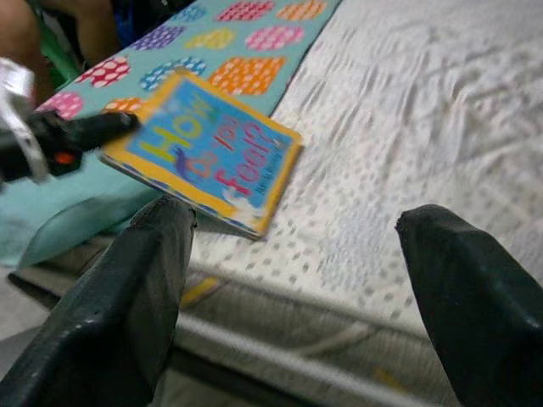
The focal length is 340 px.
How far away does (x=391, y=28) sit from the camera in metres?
0.700

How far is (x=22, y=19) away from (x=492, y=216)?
44.27 inches

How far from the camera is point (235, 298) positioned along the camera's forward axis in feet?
1.093

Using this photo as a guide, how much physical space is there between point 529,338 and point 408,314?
0.833 ft

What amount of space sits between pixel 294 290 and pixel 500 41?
58.7 centimetres

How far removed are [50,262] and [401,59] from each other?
2.023 feet

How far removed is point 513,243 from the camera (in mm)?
318

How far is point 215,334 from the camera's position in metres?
0.367

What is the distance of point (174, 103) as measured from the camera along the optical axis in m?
0.405

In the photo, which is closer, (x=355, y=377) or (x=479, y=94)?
(x=355, y=377)

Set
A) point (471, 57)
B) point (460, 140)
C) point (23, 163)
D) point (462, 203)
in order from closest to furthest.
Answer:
point (23, 163) < point (462, 203) < point (460, 140) < point (471, 57)

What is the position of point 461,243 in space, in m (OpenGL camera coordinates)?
(0.040, -0.009, -0.073)

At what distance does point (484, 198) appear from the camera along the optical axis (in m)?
0.359

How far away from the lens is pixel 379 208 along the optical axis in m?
0.372

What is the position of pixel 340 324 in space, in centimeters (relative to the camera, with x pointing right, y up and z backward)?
(6.0, -10.6, -29.5)

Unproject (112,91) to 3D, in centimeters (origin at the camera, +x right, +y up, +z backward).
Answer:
(-31.0, 21.2, -67.9)

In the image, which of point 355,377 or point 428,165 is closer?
point 355,377

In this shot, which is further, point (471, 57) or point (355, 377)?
point (471, 57)

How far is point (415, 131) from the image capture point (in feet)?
1.492

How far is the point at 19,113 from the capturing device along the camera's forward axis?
0.306m

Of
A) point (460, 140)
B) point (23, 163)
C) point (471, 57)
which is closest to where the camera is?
point (23, 163)

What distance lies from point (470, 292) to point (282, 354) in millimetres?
298

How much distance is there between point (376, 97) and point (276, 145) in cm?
19.4
